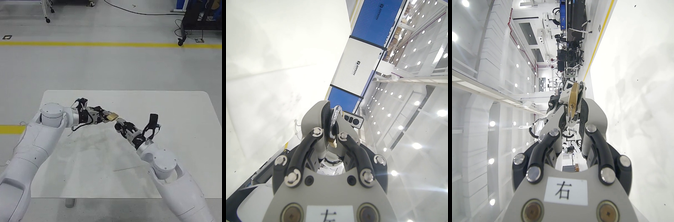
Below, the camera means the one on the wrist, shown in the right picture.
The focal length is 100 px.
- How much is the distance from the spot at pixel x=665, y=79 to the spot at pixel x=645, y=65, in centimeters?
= 5.7
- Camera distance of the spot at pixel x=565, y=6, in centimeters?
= 200.1
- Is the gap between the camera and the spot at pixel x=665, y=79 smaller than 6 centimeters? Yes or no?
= no
